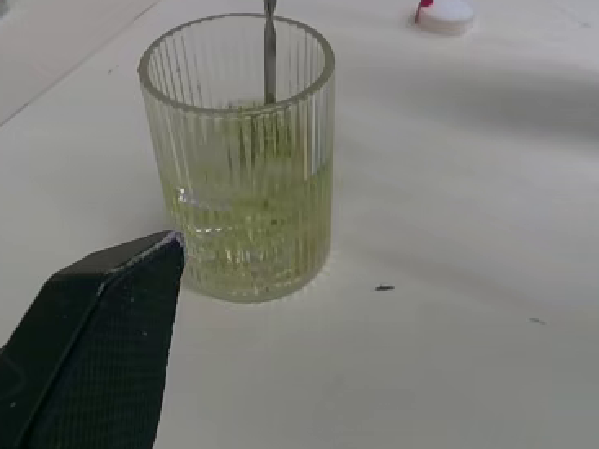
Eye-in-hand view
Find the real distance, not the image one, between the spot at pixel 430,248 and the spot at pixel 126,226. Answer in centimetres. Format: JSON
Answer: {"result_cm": 13.6}
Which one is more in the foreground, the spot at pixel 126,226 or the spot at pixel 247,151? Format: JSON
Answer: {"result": "spot at pixel 247,151"}
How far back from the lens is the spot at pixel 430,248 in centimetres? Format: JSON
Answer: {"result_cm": 28.1}
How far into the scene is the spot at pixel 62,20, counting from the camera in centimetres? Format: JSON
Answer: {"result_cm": 44.2}
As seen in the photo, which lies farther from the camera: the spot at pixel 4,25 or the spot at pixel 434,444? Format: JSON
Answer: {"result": "spot at pixel 4,25"}
